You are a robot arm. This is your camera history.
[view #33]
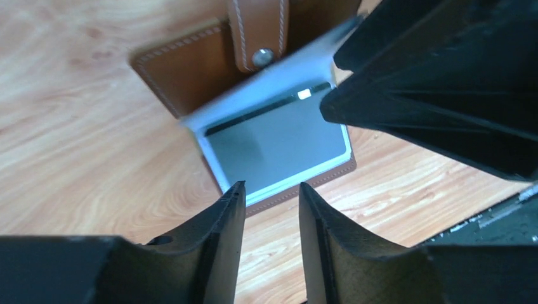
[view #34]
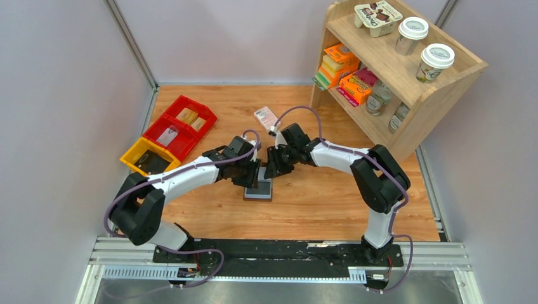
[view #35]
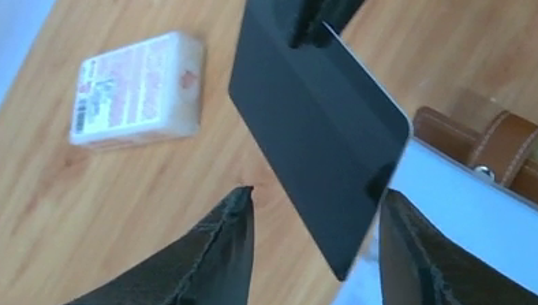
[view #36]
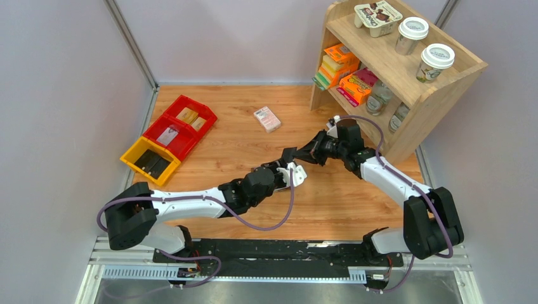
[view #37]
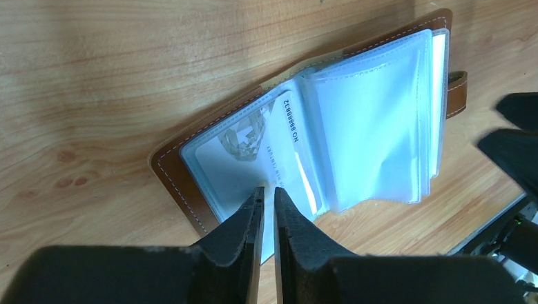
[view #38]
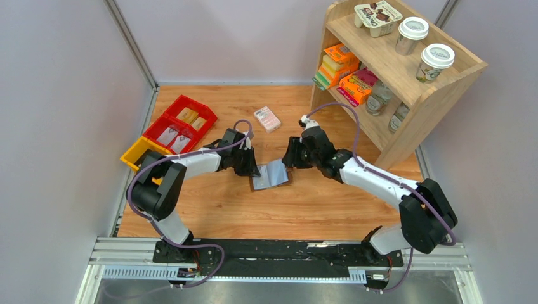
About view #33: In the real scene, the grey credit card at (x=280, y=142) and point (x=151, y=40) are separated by 9.5 centimetres, point to point.
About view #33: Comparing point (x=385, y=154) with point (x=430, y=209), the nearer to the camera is point (x=385, y=154).
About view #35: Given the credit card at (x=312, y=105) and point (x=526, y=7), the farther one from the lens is point (x=526, y=7).
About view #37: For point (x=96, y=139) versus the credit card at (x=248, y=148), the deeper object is the credit card at (x=248, y=148).
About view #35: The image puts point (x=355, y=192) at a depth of 13.8 centimetres.
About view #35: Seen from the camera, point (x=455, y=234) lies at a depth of 25.1 centimetres.
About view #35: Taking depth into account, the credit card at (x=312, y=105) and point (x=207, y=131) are 25.6 centimetres apart.
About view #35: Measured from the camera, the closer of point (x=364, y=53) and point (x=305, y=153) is point (x=305, y=153).
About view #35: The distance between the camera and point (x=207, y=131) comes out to 40.3 centimetres.
